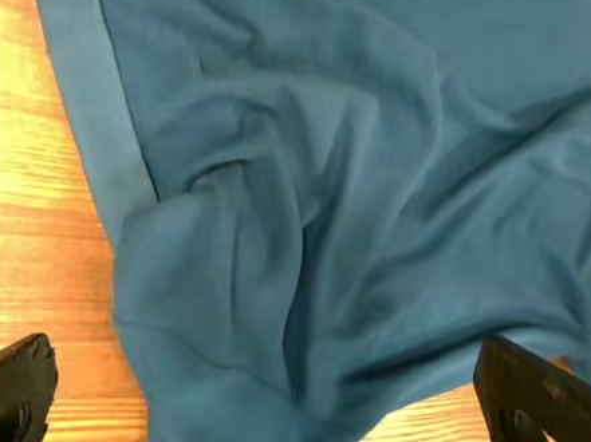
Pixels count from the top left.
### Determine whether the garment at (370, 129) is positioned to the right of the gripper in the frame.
Yes.

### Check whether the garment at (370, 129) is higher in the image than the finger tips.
Yes.

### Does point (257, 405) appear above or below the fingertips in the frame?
Below.

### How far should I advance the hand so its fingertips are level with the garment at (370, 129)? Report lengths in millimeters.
213

